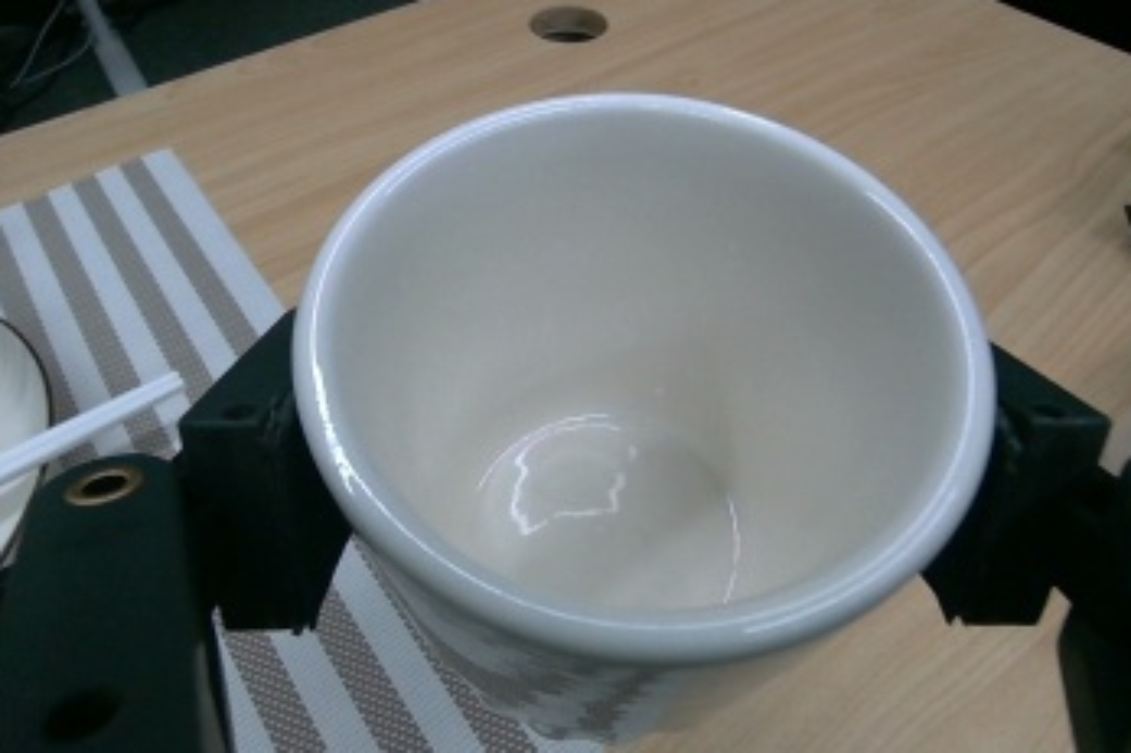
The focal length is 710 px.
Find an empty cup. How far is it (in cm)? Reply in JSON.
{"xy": [640, 412], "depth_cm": 12.9}
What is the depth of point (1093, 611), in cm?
7.1
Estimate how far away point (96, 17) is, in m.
1.658
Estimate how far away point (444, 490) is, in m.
0.113
